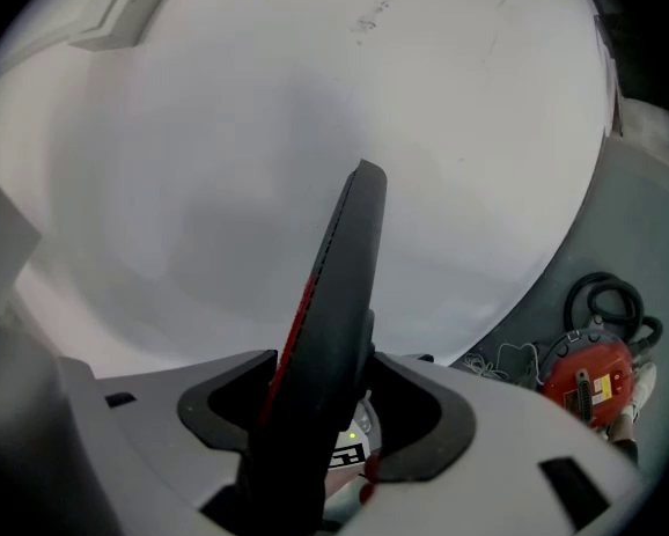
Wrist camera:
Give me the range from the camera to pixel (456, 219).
I'd say 22.5 cm.
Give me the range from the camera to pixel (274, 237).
I'd say 19.8 cm.
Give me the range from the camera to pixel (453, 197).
I'd say 20.4 cm.
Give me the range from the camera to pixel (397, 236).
I'd say 22.6 cm.
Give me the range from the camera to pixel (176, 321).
I'd say 24.5 cm.
